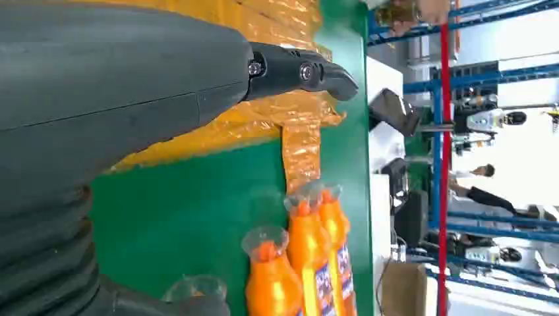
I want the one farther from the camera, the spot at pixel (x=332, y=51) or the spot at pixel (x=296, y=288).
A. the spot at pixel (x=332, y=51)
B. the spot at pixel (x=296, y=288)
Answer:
A
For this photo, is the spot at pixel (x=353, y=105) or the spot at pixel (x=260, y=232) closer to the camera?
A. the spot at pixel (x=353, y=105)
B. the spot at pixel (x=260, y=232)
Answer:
B
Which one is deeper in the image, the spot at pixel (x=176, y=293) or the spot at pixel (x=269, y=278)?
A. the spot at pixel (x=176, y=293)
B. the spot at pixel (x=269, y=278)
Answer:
B
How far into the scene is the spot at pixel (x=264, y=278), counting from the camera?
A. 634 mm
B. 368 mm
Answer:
B
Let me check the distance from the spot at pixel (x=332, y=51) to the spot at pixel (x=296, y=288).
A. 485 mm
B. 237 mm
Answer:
A
